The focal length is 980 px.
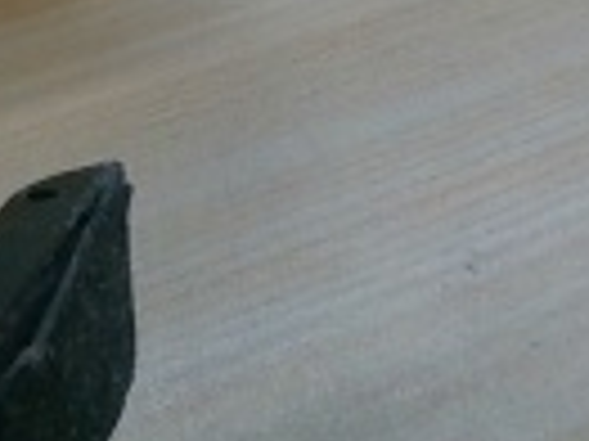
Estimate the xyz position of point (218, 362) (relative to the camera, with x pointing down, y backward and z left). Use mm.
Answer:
(20, -143, 11)

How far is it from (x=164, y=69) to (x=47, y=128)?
2.2cm

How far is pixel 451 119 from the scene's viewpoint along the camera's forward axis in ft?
0.548

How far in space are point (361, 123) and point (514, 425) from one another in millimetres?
56

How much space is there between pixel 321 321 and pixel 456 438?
1.02 inches

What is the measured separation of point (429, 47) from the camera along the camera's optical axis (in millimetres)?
175

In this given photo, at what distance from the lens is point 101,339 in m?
0.093

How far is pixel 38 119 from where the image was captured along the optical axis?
162 millimetres

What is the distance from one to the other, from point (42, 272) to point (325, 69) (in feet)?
0.326

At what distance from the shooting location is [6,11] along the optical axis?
0.566 ft

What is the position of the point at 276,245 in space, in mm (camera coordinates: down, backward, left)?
(4, -153, 3)

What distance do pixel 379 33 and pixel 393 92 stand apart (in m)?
0.013

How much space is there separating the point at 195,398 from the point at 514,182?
63 mm

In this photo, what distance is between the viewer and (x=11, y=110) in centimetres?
16.2

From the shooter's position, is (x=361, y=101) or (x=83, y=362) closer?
(x=83, y=362)

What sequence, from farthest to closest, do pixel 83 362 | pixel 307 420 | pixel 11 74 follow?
pixel 11 74 > pixel 307 420 > pixel 83 362

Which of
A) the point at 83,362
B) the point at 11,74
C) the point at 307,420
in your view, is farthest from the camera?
the point at 11,74

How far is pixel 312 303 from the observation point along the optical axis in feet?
0.488

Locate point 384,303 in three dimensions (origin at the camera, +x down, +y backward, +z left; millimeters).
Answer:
(12, -149, -14)

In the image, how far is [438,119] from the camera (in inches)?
6.57

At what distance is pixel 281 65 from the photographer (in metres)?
0.171

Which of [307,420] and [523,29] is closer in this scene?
[307,420]

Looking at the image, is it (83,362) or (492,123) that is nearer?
(83,362)
